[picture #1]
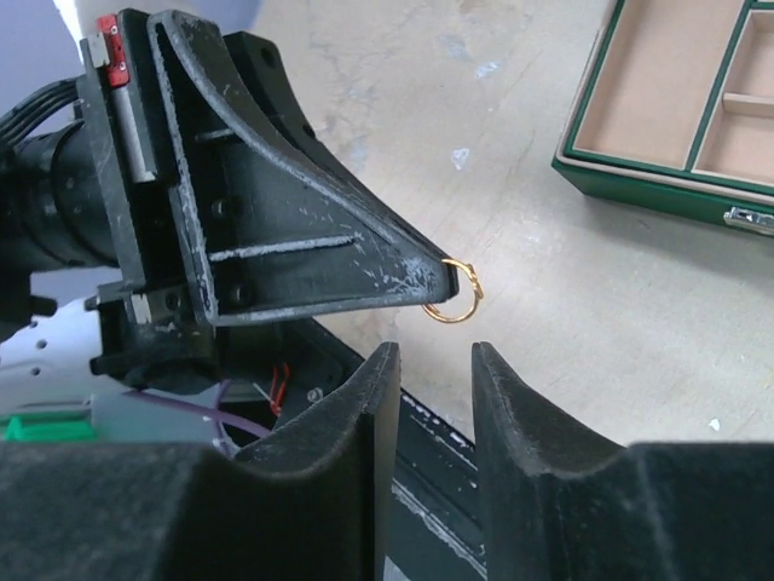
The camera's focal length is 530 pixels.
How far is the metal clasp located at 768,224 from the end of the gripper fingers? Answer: 0.182 metres.
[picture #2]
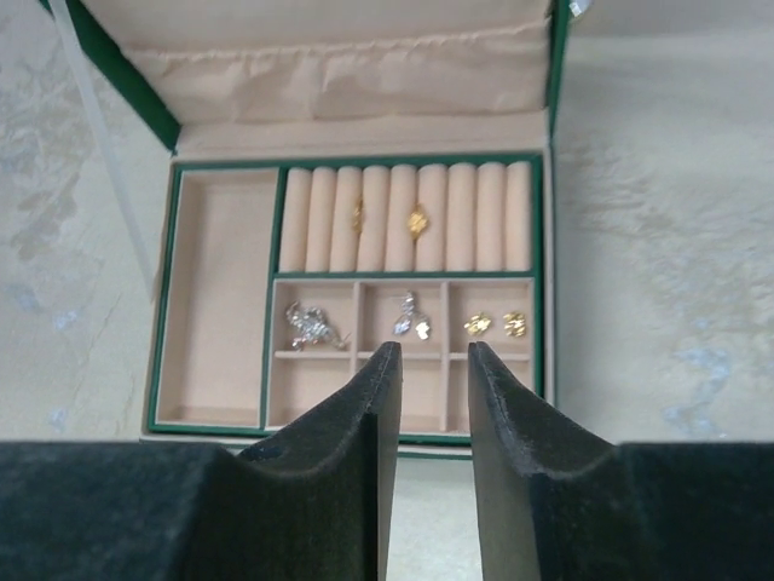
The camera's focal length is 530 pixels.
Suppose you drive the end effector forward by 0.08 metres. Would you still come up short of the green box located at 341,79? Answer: Yes.
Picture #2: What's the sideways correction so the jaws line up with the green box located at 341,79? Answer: Best guess: 0.049 metres to the left.
